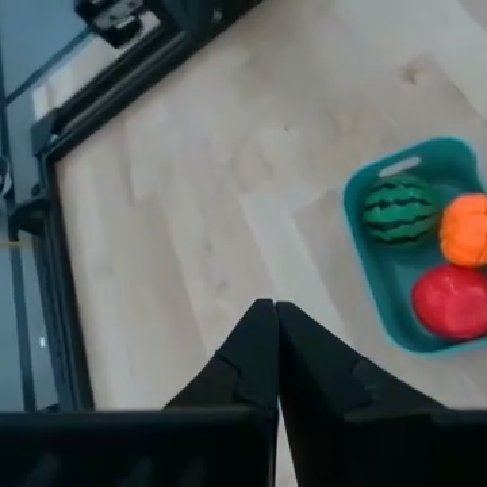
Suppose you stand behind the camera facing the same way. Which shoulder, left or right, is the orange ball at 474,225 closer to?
right
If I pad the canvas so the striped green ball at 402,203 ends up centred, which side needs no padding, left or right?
left
